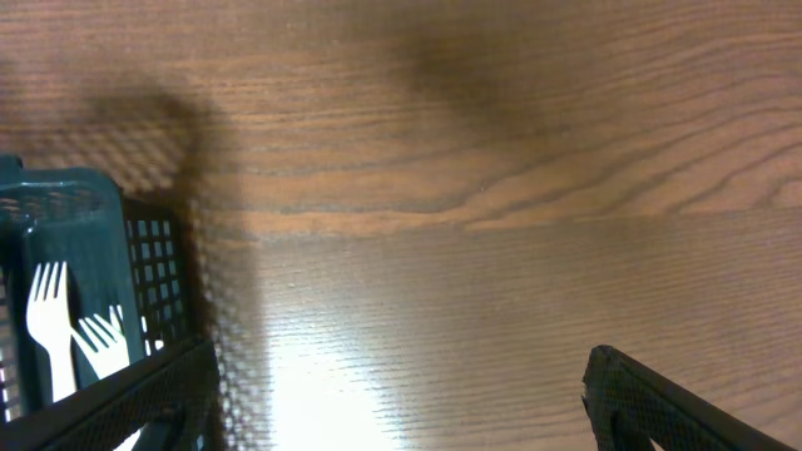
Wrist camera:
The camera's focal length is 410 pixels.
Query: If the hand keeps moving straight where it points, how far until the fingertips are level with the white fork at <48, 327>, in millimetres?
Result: 132mm more.
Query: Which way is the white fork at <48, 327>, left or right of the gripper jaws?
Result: Left for the white fork at <48, 327>.
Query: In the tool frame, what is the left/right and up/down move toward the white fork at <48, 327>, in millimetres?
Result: Move 223mm left and 95mm down.
